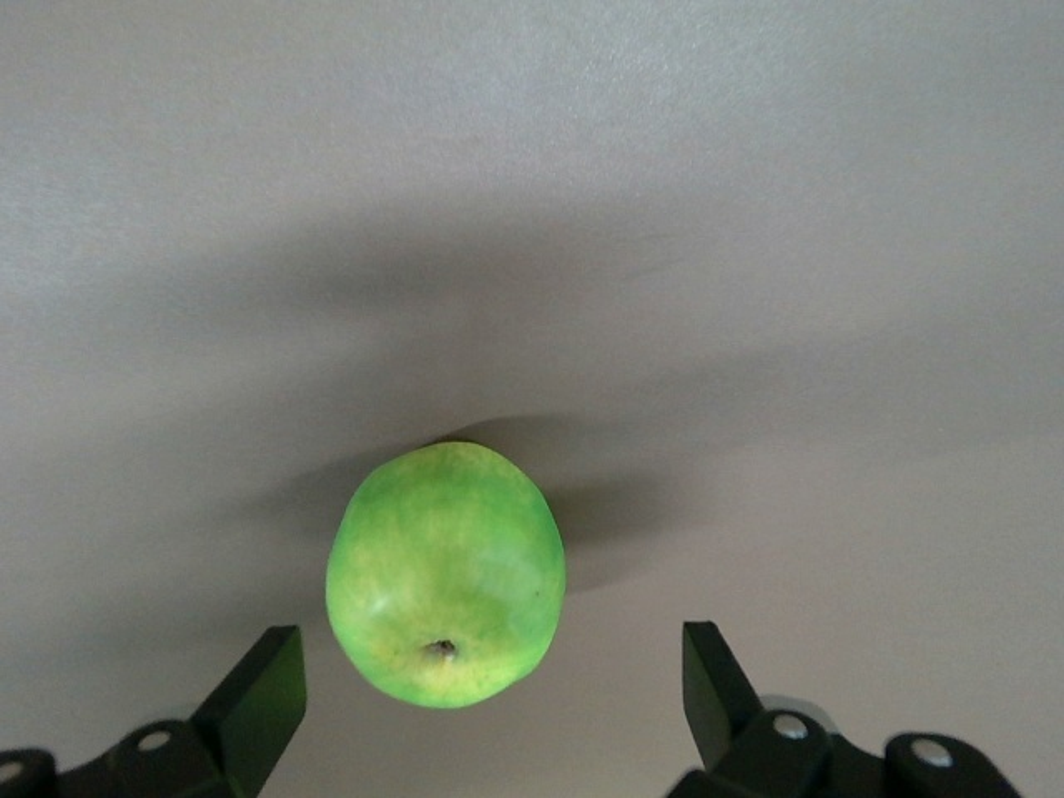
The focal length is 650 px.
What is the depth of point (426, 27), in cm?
18.9
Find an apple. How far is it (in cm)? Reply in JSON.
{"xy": [444, 574], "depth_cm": 18.5}
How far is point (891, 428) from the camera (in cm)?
23.7
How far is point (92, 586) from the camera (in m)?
0.26
